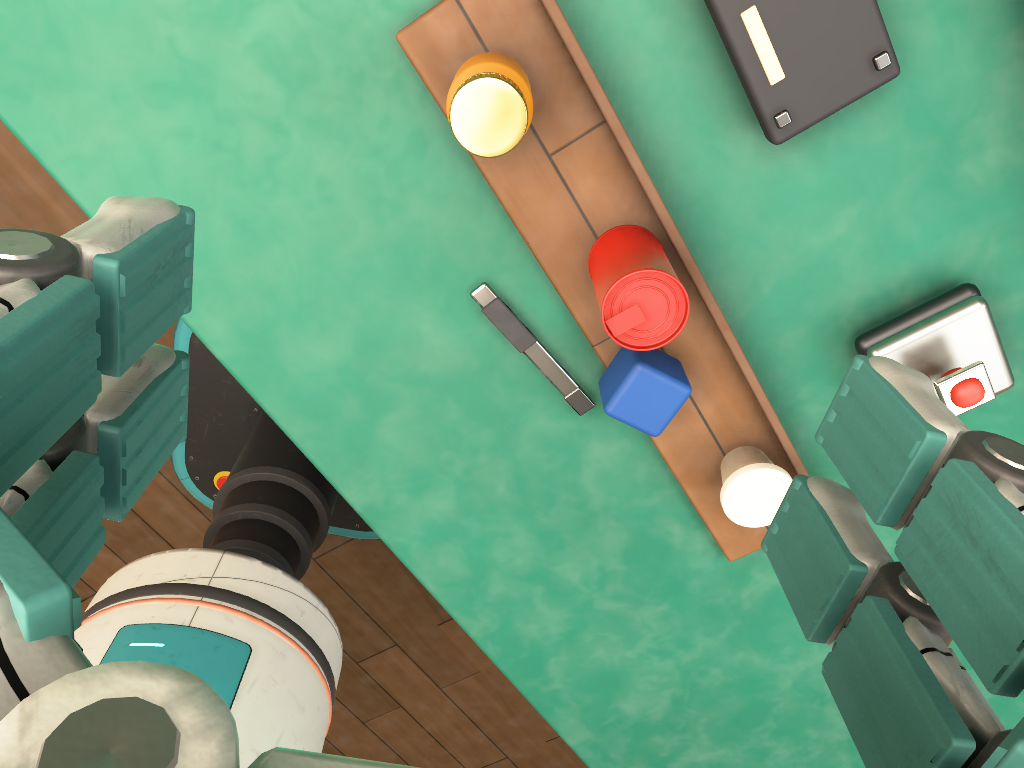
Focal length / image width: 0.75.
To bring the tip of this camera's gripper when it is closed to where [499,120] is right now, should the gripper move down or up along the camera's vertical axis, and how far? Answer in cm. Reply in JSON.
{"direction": "up", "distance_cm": 15.5}

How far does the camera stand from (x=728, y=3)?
1.581 feet

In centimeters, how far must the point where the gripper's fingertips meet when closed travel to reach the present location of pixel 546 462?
54.5

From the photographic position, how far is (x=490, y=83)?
17.29 inches

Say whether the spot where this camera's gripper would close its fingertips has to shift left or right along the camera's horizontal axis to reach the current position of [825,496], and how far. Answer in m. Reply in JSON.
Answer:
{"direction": "right", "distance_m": 0.061}

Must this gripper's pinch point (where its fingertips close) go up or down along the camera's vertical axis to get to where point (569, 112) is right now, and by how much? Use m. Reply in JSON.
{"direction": "up", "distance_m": 0.189}

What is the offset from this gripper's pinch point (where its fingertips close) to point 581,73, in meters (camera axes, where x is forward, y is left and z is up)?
(0.352, -0.045, 0.203)

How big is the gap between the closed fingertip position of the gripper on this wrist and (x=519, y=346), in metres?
0.475

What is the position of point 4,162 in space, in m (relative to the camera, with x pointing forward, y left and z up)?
(1.297, 0.852, 0.372)

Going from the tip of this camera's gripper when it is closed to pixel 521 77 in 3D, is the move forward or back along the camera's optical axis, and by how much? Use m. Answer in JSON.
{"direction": "forward", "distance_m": 0.319}

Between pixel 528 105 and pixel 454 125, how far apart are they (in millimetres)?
52

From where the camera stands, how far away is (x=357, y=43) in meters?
0.522

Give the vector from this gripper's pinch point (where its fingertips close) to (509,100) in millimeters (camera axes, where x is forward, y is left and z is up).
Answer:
(295, 1, 165)

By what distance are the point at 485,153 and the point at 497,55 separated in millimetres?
84

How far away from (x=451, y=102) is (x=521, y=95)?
4.1 cm

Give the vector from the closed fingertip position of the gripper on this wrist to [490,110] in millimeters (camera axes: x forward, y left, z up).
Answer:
(297, 12, 160)

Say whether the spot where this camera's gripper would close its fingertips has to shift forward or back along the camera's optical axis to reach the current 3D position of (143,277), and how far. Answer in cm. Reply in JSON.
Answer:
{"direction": "back", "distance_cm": 3.4}

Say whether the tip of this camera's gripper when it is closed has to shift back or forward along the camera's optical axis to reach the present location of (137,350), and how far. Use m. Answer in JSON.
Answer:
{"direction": "back", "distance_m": 0.031}

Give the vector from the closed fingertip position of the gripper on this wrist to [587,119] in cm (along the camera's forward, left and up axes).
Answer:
(38.6, -5.2, 18.5)

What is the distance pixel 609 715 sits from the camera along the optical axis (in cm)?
85.4
